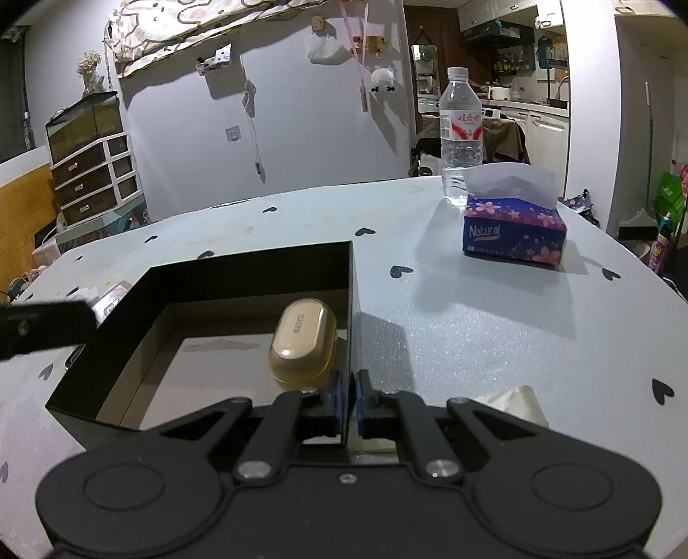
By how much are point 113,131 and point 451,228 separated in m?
1.298

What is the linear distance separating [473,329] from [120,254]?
2.025ft

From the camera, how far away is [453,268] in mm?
326

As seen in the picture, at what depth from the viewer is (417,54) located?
2.494 meters

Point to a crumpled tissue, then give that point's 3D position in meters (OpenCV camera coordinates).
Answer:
(518,402), at (0.104, 0.064, 0.172)

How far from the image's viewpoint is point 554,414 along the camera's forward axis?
0.557 ft

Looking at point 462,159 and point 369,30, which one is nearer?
point 462,159

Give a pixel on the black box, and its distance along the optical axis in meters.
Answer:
[254, 268], 0.263 meters

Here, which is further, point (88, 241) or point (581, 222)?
point (88, 241)

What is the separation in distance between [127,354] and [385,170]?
3.720 ft

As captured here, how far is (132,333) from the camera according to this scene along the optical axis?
226mm

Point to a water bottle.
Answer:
(460, 137)

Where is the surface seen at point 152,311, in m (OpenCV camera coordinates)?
(-0.186, 0.012, 0.258)

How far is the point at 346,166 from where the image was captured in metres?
1.143

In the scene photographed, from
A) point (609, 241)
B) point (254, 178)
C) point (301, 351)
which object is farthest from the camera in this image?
point (254, 178)

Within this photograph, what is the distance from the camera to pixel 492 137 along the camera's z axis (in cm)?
98.8

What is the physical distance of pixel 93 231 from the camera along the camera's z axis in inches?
34.74

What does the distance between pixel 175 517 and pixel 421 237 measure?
0.393 meters

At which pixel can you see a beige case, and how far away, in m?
[303,339], 0.202 m

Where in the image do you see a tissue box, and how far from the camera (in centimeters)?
[514, 229], 30.2 centimeters

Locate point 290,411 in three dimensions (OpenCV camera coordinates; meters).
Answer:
(-0.016, 0.029, 0.079)

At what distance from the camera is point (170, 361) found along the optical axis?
0.250 metres
